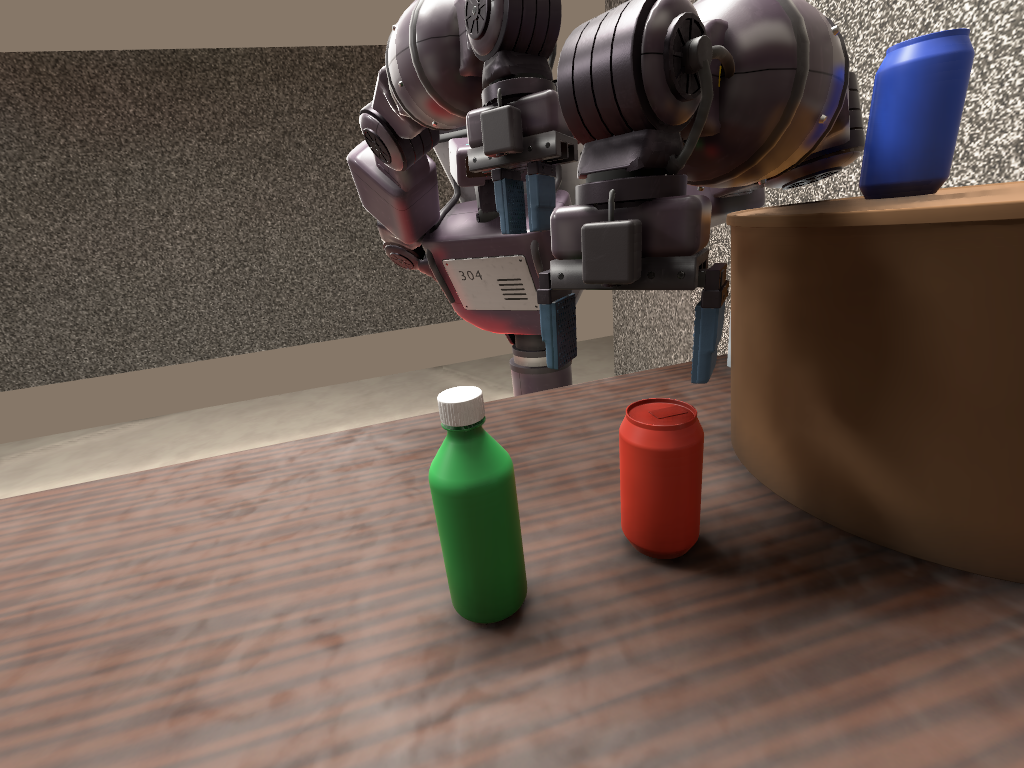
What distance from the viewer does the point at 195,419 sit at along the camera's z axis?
3.389m

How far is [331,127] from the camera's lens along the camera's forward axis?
485.3 cm

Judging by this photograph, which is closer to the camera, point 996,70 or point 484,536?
point 484,536

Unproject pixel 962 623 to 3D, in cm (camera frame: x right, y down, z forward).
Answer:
(27.3, 14.5, 27.5)

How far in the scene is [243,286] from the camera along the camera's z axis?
16.685 feet

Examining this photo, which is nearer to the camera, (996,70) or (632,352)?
(996,70)

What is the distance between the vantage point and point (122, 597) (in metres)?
0.371

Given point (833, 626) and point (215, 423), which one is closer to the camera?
point (833, 626)

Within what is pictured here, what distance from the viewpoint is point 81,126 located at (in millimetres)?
4312

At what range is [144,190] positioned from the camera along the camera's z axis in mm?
4587

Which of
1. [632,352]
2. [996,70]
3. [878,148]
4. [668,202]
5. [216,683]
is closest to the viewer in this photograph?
[668,202]

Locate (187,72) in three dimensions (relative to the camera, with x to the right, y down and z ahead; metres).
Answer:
(-3.150, -3.024, 4.400)

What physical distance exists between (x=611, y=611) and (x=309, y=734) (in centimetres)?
19.4

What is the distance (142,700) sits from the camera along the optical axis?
283 mm

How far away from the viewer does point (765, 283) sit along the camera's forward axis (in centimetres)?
36.6

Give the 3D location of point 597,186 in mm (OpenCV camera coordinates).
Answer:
(51, -119, 272)

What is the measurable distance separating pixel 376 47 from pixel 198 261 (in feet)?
9.697

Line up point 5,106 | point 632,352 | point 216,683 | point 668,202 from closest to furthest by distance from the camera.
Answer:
point 668,202, point 216,683, point 632,352, point 5,106

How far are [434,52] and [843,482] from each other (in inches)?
20.83

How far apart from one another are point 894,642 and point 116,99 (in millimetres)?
6372

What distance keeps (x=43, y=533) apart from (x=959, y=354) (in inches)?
31.47

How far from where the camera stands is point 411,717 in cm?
25.6

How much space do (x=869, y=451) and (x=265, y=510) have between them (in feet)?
1.764
